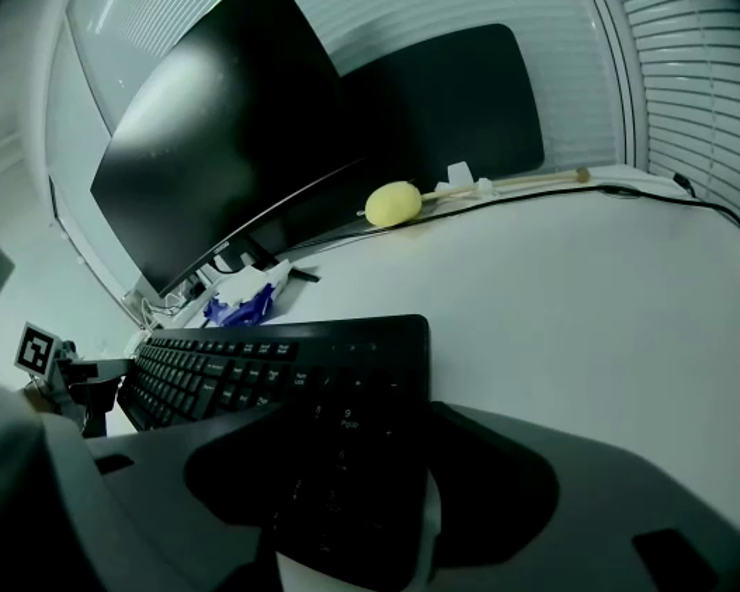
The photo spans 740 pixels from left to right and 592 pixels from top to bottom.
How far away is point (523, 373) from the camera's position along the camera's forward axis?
0.108 m

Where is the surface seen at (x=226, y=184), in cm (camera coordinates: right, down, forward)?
(-22.6, -17.9, 27.7)

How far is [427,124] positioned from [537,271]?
0.913 feet

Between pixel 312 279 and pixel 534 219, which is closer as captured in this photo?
pixel 534 219

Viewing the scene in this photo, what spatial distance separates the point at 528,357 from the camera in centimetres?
11.3

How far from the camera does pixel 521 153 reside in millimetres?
268

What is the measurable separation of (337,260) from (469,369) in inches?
10.14

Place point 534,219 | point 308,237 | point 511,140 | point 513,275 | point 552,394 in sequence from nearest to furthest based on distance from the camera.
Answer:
point 552,394 < point 513,275 < point 534,219 < point 511,140 < point 308,237

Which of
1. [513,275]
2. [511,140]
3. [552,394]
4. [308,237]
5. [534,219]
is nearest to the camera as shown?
[552,394]

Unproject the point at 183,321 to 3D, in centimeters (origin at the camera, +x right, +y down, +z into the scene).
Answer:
(-55.0, 7.5, 50.0)

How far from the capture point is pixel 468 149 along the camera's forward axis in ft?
0.939

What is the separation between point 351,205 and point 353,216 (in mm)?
24

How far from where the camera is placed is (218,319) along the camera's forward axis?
0.301 metres

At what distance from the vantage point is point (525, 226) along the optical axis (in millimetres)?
204

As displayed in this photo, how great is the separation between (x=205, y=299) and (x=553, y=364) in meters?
0.788

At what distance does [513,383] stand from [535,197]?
10.76 inches

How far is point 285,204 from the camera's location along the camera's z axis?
296 mm

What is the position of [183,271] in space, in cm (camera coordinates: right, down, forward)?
(-41.0, -5.6, 37.5)

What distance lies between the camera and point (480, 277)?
0.181 m

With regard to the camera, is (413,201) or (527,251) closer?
(527,251)

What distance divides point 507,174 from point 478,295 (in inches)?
11.08

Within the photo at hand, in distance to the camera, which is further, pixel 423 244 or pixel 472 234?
pixel 423 244

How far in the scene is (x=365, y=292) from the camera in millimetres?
237
